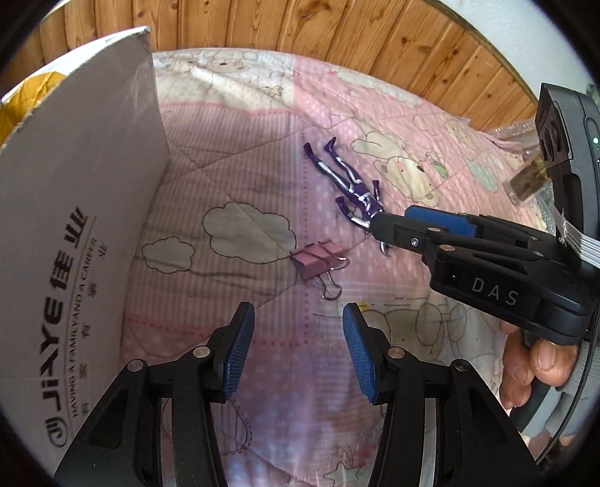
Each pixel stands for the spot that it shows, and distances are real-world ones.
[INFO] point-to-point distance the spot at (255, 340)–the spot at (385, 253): 0.120 m
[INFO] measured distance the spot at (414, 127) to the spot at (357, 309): 0.321 m
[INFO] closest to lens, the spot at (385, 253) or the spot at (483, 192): The spot at (385, 253)
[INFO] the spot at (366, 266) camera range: 0.170 m
